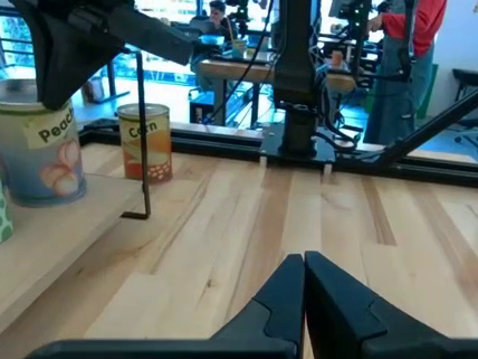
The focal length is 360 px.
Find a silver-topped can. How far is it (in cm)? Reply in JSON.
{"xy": [35, 132], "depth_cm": 31.1}
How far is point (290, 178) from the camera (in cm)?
56.5
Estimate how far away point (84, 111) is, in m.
3.31
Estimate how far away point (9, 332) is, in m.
0.26
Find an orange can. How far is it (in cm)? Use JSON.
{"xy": [159, 169], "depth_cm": 49.6}
